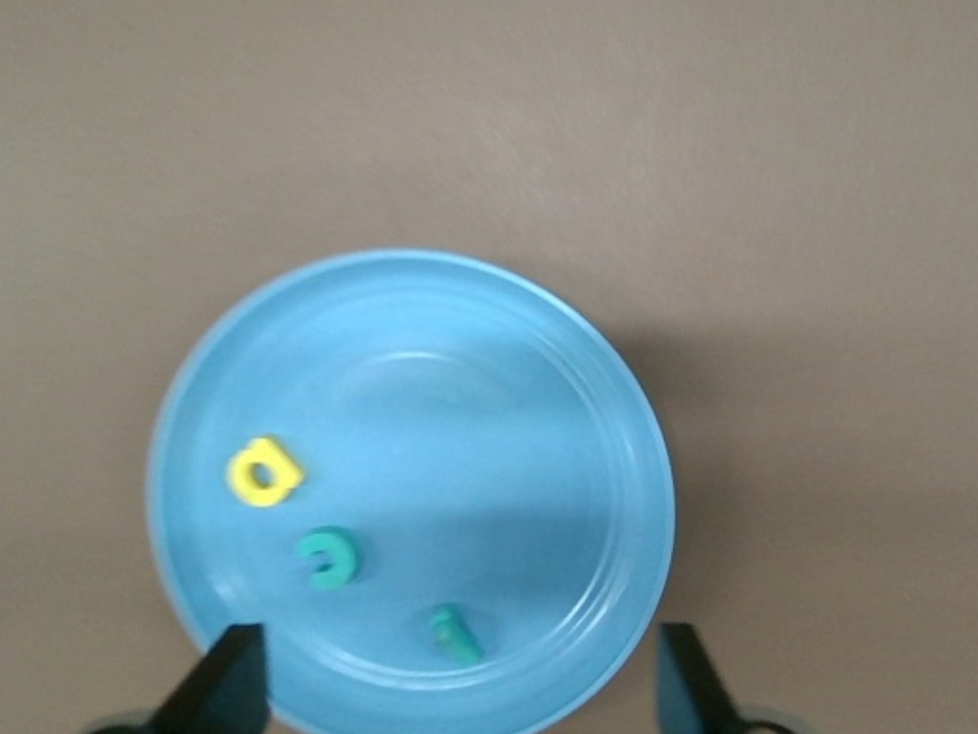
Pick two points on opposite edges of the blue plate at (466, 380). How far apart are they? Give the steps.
Actual size ≈ 19.8 cm
Edges: (216, 324), (608, 677)
Size in pixels = √((608 − 216)² + (677 − 324)²) = 528 px
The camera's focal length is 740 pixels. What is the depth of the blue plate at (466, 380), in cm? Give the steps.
Depth = focal length × actual size / size in pixels = 740 × 19.8 / 528 = 27.8 cm
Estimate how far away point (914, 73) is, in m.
0.27
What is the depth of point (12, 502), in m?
0.31
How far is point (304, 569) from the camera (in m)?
0.30
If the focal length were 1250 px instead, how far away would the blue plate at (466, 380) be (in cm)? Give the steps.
Depth = focal length × actual size / size in pixels = 1250 × 19.8 / 528 = 46.9 cm
